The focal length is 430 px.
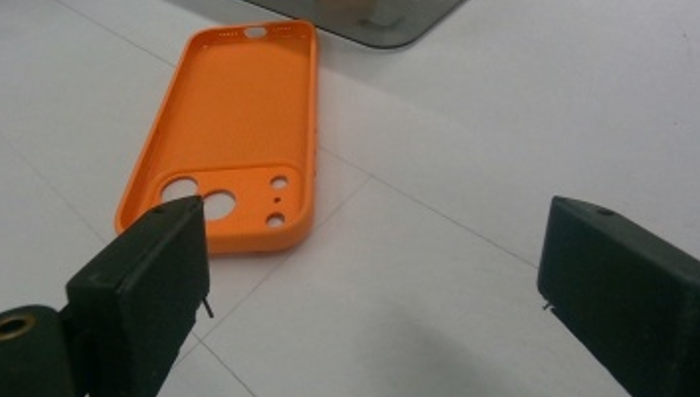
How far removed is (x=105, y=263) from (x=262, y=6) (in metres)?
0.255

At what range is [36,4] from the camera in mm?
311

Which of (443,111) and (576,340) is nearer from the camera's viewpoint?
(576,340)

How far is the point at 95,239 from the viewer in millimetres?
173

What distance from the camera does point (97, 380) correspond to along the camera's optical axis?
0.215ft

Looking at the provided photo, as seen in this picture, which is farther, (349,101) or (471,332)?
(349,101)

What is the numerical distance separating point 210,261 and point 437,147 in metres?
0.108

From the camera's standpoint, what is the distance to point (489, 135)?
0.643 ft

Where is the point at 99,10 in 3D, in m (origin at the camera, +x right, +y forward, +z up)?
(-0.179, 0.299, 0.135)

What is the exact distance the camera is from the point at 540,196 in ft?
0.568

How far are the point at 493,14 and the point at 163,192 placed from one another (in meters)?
0.212

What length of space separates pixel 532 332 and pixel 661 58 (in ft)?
0.568

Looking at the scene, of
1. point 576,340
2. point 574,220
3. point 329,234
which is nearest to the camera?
point 574,220

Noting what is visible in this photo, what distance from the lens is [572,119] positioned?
20.0 centimetres

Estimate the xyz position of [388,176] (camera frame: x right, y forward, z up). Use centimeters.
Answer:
(1.6, 18.4, 0.9)

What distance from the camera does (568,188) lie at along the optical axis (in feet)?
0.573

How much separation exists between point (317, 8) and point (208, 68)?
72 millimetres

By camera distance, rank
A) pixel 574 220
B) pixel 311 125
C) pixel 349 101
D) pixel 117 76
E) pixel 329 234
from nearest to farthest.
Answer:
pixel 574 220
pixel 329 234
pixel 311 125
pixel 349 101
pixel 117 76

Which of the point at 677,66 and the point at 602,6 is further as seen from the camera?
the point at 602,6

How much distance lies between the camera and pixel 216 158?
0.195 m

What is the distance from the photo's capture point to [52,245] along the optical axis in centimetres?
17.2

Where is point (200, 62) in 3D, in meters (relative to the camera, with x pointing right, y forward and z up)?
(-0.087, 0.246, 0.079)

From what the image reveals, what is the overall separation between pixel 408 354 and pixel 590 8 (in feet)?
0.769
